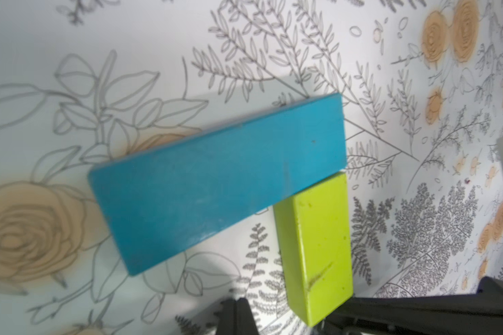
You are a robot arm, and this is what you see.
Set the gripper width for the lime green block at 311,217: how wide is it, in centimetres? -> 3.2cm
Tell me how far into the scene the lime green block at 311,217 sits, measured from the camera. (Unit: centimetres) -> 9.1cm
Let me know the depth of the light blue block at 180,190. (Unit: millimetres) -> 64mm
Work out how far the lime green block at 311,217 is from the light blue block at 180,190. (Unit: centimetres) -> 5.4cm
